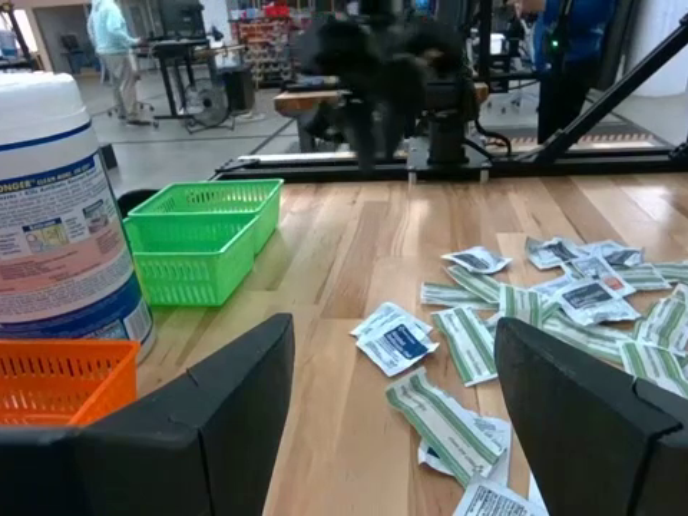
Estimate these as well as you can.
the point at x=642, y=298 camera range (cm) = 40
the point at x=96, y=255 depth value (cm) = 32
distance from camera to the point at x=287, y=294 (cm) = 46
